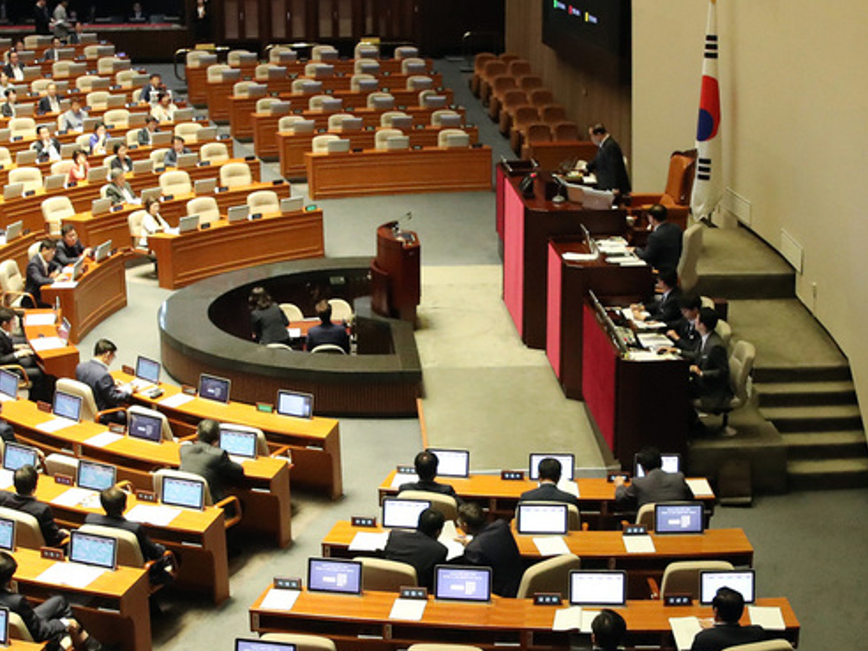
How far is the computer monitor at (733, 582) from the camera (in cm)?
846.1
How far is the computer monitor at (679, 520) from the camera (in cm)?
958.6
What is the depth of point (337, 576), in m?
8.469
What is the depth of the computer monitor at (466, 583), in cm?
845.3
